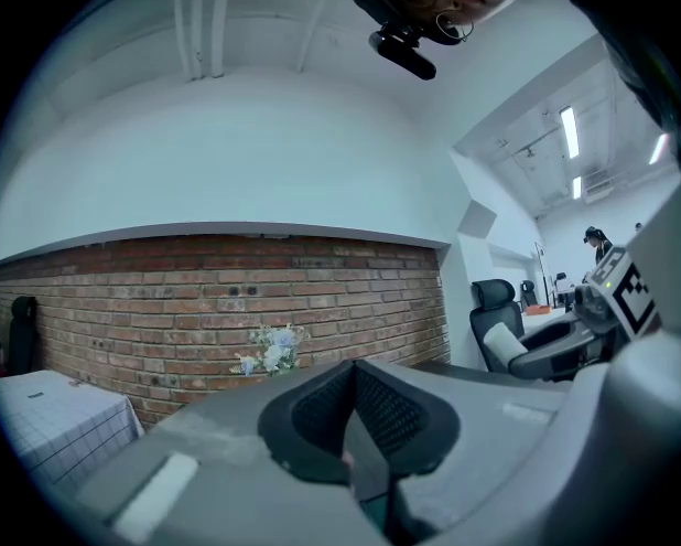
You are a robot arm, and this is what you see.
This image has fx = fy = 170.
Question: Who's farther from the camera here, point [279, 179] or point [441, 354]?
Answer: Point [441, 354]

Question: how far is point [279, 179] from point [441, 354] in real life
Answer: 123.1 centimeters

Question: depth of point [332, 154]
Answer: 72.3 centimeters

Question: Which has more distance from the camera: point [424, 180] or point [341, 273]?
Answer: Point [424, 180]

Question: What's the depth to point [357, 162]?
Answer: 76.5 centimeters

